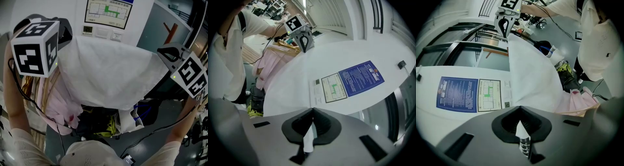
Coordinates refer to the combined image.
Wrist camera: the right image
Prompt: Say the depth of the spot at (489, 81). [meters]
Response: 0.446m

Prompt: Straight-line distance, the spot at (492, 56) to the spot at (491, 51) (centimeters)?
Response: 71.5cm

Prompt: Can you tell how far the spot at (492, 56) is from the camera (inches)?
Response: 40.2in

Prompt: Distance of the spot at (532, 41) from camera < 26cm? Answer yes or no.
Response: no

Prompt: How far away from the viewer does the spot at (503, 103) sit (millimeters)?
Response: 433mm

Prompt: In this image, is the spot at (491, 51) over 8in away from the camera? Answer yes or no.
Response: yes

